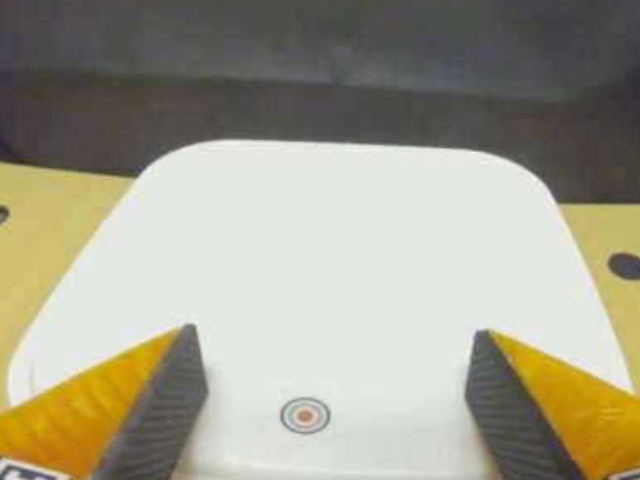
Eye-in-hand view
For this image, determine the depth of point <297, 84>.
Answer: About 0.613m
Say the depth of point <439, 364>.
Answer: About 0.168m
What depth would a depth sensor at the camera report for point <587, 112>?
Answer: About 0.578m
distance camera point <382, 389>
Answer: About 0.160m
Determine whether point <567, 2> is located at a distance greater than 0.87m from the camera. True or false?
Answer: False
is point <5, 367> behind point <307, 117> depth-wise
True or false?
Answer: False
